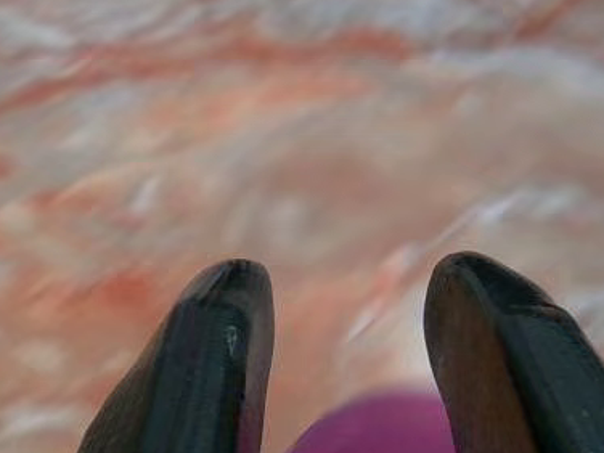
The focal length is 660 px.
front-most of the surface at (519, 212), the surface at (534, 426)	the surface at (534, 426)
